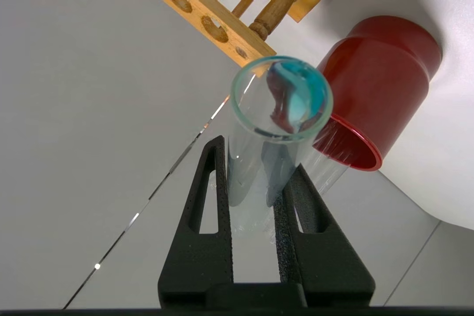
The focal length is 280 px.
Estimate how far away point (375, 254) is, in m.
0.464
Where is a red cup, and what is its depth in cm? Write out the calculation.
Pixel: (380, 84)
Opposite edges: (323, 59), (412, 116)
Size in the image = √((412 - 323)² + (116 - 59)²) = 106 px
Real size ≈ 7.4 cm
Distance = focal length × real size / size in the image = 280 × 7.4 / 106 = 19.5 cm
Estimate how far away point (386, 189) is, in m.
0.460
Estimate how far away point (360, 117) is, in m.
0.178
